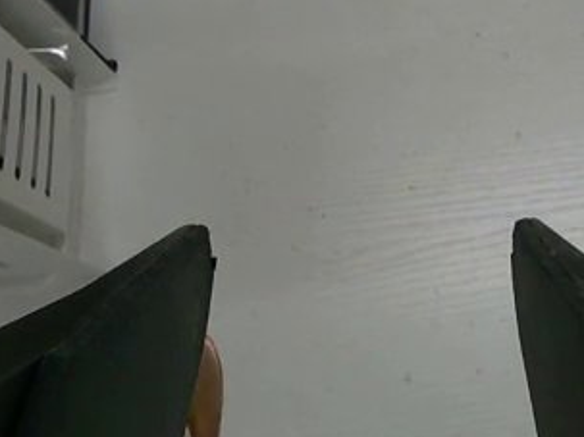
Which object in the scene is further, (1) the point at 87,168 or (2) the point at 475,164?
(1) the point at 87,168

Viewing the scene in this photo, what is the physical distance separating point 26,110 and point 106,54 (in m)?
0.09

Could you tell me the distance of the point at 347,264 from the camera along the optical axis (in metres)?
0.37

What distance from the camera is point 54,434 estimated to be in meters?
0.09

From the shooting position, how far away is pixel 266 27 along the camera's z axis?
0.41m

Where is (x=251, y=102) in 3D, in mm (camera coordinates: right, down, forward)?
(-21, -61, 401)

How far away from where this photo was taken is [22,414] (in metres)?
0.08

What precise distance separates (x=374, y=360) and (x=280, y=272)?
62 millimetres

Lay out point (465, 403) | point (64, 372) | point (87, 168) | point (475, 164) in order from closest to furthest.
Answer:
point (64, 372) < point (465, 403) < point (475, 164) < point (87, 168)

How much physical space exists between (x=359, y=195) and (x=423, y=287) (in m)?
0.06

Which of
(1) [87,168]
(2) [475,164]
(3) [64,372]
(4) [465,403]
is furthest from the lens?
(1) [87,168]

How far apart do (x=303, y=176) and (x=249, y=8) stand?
0.10 meters

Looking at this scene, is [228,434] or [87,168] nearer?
[228,434]

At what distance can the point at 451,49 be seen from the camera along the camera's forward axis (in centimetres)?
38.6

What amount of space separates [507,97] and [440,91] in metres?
0.03

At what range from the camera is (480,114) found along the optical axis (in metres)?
0.38

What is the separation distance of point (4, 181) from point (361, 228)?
15.9 cm

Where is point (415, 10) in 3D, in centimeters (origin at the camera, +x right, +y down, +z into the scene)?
(6.6, -11.1, 39.5)

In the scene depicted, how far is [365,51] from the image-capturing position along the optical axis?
395mm

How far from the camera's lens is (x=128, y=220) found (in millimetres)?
398

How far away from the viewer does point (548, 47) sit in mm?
376

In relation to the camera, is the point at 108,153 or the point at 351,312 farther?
the point at 108,153

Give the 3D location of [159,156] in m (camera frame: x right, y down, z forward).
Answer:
(-0.068, -0.032, 0.403)
